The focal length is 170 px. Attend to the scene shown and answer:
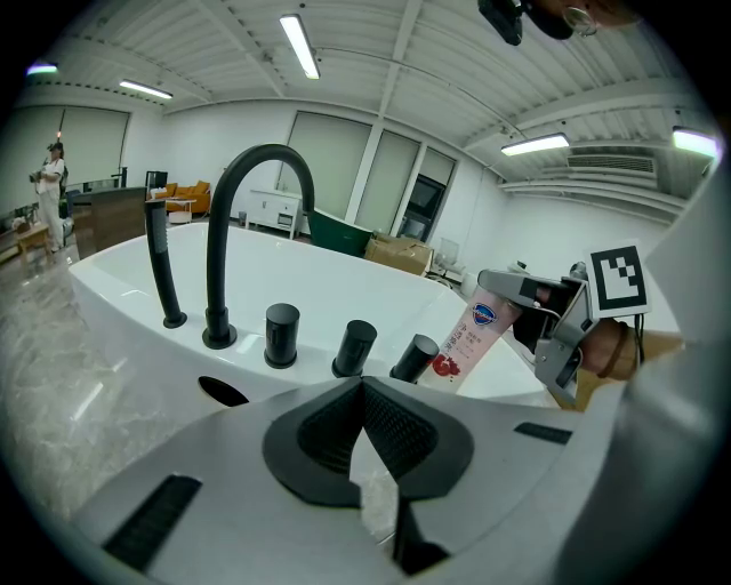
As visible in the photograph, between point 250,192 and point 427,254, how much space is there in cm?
319.1

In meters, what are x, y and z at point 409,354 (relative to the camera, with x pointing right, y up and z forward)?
(0.073, -0.086, 0.238)

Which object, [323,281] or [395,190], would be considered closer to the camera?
[323,281]

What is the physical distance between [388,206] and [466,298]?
8.065ft

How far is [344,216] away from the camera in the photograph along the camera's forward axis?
3374 mm

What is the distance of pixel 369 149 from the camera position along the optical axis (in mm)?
2710

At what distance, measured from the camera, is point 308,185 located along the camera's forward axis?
0.914 feet

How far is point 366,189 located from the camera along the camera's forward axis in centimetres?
315.5

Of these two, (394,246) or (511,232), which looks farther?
(511,232)

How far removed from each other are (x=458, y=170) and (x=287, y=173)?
3.553 m

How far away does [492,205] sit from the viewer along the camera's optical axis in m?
3.072

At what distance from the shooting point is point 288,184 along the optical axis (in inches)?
119.70

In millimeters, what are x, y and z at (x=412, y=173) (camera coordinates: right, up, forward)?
(1074, 2457, 2933)

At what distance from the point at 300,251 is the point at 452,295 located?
807 mm

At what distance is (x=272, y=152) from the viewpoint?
17.0cm

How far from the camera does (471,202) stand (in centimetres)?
311.1

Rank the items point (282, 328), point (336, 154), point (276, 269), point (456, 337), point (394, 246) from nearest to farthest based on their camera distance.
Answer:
point (282, 328)
point (456, 337)
point (276, 269)
point (394, 246)
point (336, 154)
